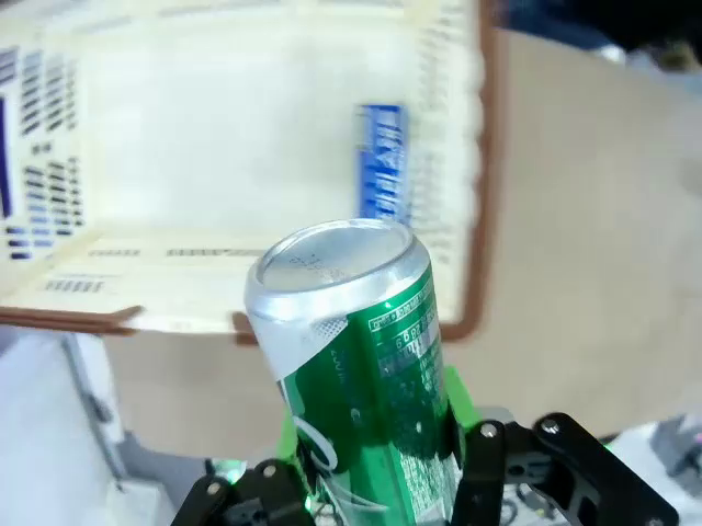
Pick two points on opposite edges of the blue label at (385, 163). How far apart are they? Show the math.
Physical size ≈ 4.8 cm
Endpoints: (357, 163), (407, 163)
Size in the image = 407 - 357 = 50 px
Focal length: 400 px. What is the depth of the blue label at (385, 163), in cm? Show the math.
Depth = focal length × physical size / size in the image = 400 × 4.8 / 50 = 38.4 cm
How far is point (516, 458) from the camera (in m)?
0.10
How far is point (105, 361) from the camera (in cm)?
45.1
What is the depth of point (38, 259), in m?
0.30
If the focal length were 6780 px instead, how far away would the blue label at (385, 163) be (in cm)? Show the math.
Depth = focal length × physical size / size in the image = 6780 × 4.8 / 50 = 650.9 cm
